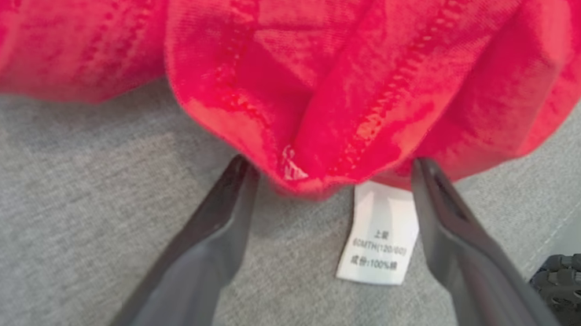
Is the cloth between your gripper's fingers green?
No, it's red.

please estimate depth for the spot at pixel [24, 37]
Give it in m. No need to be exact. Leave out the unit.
0.07

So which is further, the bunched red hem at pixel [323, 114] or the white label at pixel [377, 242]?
white label

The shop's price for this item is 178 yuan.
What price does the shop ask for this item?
The shop's price is 178 yuan.

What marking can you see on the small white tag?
The tag has lines of dark printed text, including numbers and Chinese characters.

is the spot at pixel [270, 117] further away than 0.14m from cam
no

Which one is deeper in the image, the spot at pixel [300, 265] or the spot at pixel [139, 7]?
spot at pixel [300, 265]

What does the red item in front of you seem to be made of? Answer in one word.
Fabric

